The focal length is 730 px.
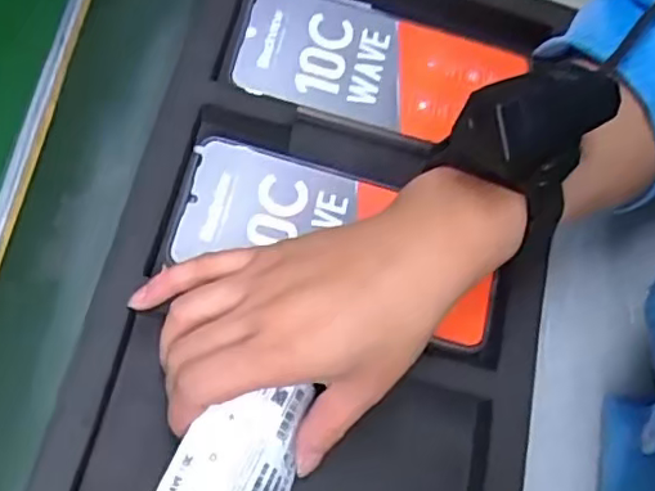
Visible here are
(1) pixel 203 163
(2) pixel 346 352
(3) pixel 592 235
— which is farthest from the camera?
(3) pixel 592 235

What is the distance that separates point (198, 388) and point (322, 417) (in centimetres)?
6.1

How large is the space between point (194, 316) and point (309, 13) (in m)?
0.198

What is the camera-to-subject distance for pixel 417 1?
17.54 inches

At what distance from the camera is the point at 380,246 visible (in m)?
0.321

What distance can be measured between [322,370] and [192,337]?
0.061 meters

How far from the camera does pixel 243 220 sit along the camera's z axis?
379mm

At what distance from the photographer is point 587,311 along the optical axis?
41.7 cm

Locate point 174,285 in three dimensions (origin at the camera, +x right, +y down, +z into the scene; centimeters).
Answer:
(-7.2, 1.9, 33.8)

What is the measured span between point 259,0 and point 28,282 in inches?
8.05

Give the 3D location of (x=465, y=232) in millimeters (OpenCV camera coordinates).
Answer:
(59, -6, 318)

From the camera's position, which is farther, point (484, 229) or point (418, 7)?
point (418, 7)

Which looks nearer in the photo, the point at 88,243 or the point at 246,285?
the point at 246,285

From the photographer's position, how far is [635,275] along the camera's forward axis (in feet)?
1.404

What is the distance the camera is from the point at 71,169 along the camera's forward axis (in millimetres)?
409

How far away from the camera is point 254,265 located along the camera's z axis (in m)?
0.333

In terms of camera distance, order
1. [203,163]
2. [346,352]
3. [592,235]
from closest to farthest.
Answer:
[346,352]
[203,163]
[592,235]

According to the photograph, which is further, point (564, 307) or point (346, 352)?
point (564, 307)

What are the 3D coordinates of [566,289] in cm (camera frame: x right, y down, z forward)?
(13.5, 2.5, 41.8)

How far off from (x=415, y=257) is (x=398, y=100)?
0.136 meters

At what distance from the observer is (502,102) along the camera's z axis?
29.4 cm

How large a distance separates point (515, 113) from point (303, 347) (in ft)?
0.416

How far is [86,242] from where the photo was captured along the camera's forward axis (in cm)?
40.0
